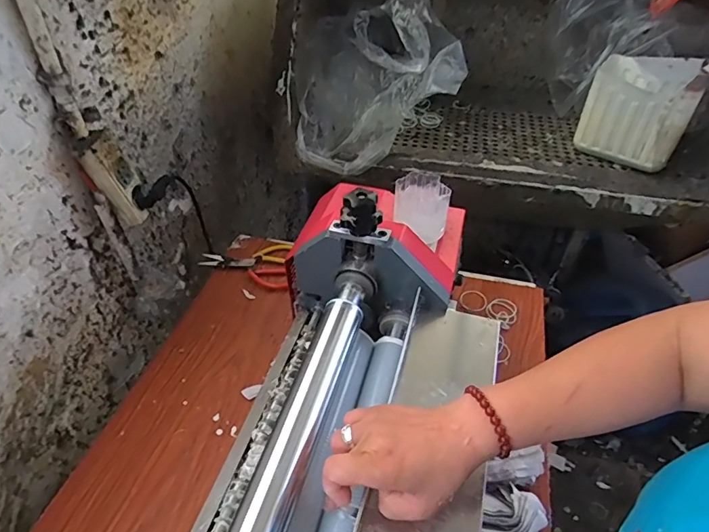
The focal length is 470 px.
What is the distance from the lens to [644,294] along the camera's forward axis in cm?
124.0

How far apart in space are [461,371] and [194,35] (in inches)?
32.26

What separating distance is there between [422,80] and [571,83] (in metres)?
0.43

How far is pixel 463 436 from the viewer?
0.36m

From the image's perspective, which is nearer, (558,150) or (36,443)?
(36,443)

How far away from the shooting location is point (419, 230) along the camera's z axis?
0.66m

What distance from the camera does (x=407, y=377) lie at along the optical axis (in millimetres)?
491

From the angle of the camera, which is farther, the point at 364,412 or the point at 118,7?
the point at 118,7

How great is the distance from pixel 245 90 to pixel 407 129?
1.356ft

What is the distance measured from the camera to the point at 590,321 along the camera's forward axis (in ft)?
4.21

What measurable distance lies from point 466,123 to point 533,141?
0.563 feet

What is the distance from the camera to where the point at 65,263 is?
691 millimetres

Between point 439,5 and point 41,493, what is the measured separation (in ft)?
4.51

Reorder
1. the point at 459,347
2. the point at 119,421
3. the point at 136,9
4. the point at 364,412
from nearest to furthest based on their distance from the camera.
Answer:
1. the point at 364,412
2. the point at 459,347
3. the point at 119,421
4. the point at 136,9

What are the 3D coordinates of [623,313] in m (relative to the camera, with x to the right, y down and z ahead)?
(0.735, 0.130, 1.250)

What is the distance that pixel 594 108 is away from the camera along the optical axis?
93.5 centimetres

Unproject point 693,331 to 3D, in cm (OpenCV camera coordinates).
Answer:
(26.0, 5.0, 34.9)

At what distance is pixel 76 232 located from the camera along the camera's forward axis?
0.70 meters

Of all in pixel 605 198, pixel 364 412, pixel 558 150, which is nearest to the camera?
pixel 364 412

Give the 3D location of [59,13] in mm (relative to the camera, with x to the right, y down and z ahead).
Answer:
(-375, -322, 623)

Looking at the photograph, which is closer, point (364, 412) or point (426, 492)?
point (426, 492)

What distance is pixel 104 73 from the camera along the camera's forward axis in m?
0.71

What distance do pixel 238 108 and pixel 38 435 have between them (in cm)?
81.0
